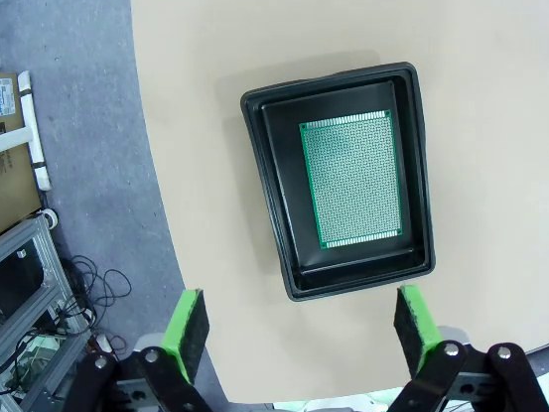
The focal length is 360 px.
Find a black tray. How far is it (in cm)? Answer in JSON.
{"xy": [315, 270], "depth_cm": 33.6}
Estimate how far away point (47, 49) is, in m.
1.031
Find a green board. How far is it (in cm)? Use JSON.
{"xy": [347, 150], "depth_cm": 30.4}
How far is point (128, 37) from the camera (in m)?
1.040
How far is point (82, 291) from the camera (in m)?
1.325
